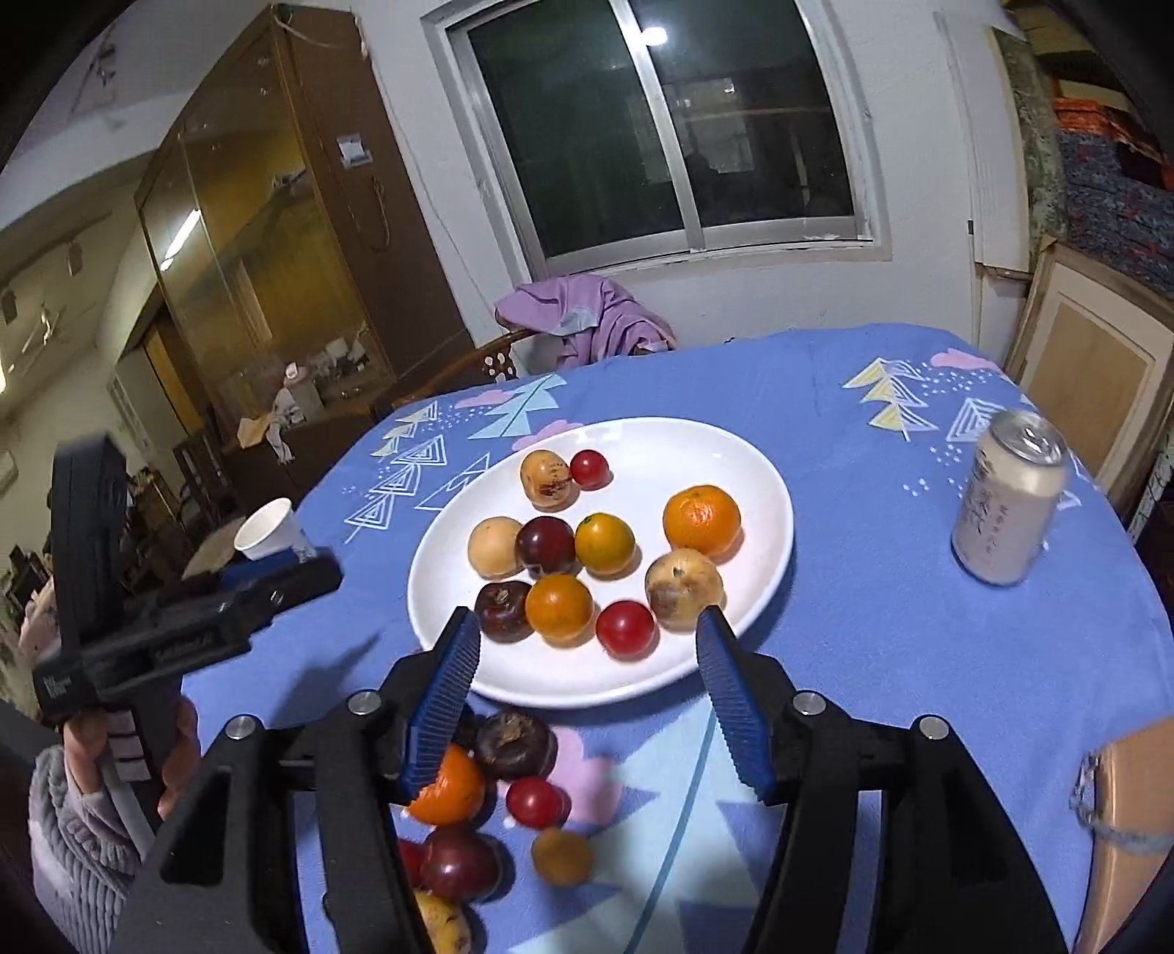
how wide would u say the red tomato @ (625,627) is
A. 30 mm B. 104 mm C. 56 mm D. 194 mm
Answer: A
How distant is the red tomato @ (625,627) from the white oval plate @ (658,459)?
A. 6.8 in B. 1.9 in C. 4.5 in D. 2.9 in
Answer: A
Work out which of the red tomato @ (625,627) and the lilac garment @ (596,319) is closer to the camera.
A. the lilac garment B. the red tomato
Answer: B
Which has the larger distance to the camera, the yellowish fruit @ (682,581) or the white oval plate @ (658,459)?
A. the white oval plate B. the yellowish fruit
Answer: A
